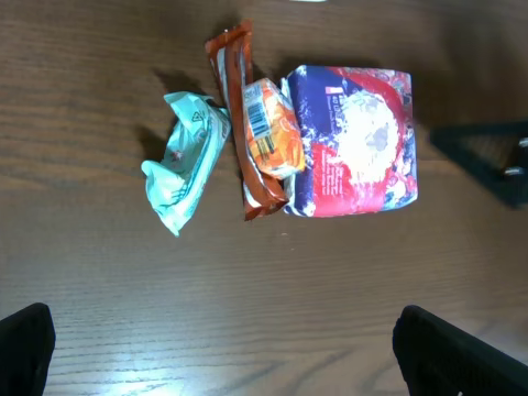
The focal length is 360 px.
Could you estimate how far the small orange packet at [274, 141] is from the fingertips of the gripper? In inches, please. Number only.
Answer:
8.0
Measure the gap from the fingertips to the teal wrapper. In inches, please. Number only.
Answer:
7.6
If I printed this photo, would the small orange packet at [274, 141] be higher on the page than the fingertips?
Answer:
yes
